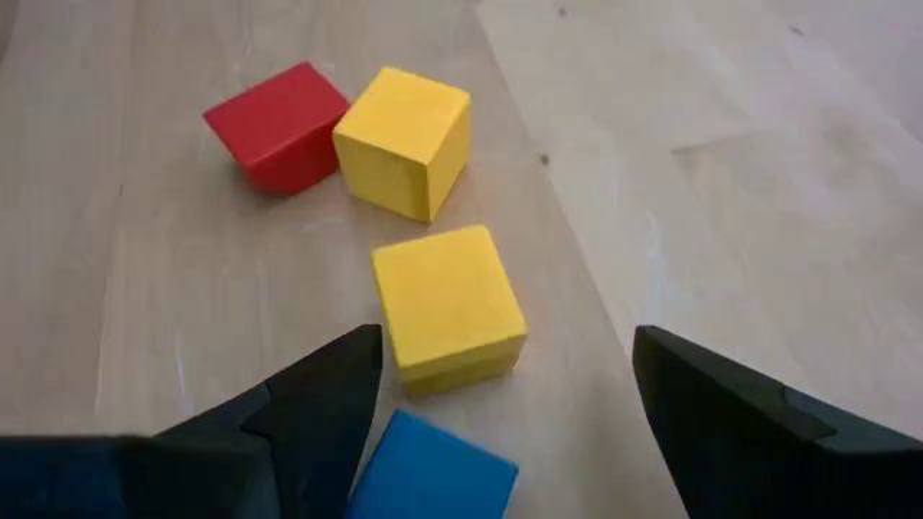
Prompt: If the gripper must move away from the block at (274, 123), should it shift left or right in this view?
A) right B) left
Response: A

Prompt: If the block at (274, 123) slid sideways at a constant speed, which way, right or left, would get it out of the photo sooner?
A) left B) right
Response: A

